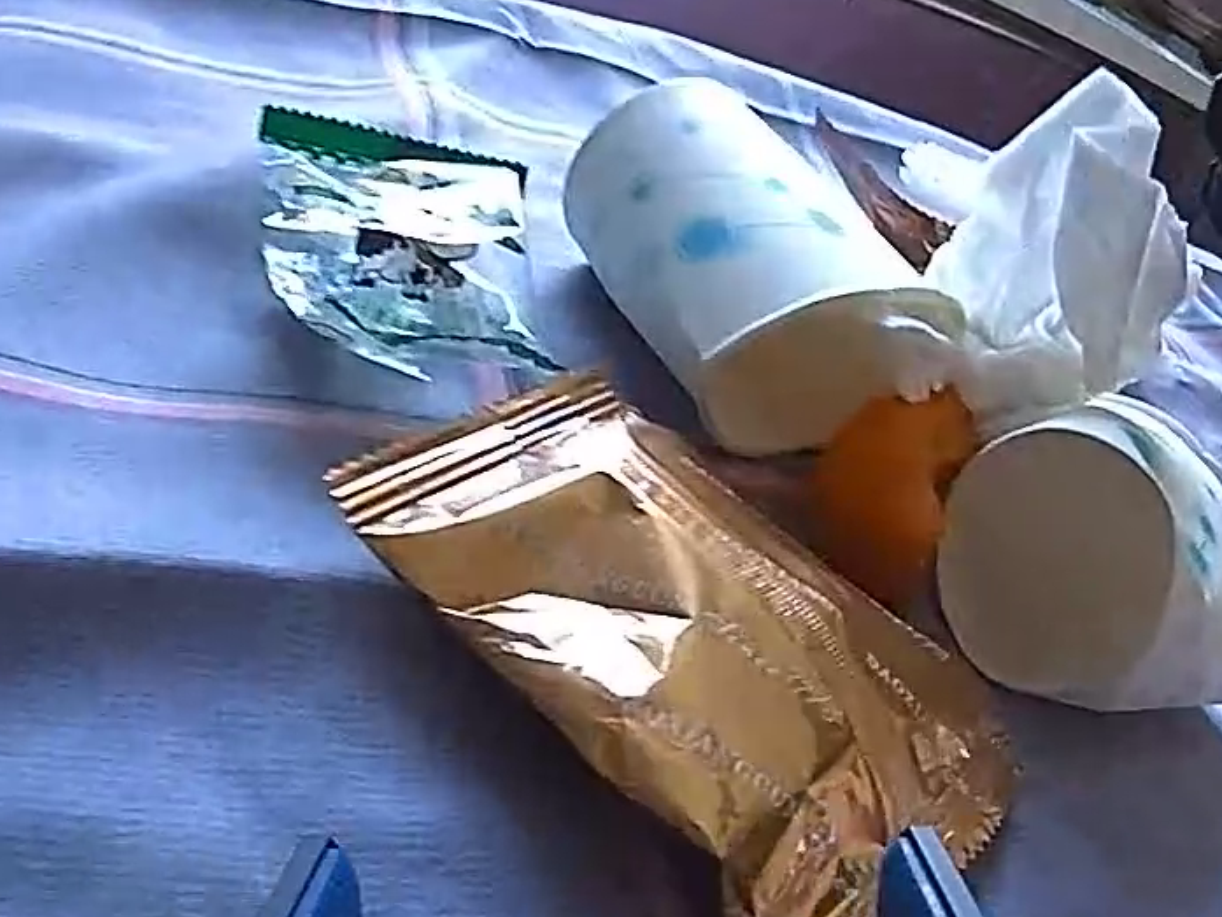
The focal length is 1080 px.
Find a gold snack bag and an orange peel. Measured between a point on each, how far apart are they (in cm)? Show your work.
Gold snack bag: at (695, 674), depth ≈ 14.7 cm
Orange peel: at (888, 481), depth ≈ 20.3 cm
Gap in the image plane ≈ 5.2 cm
Depth gap = 20.3 − 14.7 = 5.6 cm
Distance = √(gap in the image plane² + depth gap²) = √(5.2² + 5.6²) = 7.6 cm
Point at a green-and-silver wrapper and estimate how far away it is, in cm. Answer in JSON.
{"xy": [397, 253], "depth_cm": 18.0}
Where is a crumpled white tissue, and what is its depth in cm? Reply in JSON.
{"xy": [1063, 253], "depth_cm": 21.4}
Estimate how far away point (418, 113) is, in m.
0.278
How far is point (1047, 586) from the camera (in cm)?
19.5
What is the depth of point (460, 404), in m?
0.200
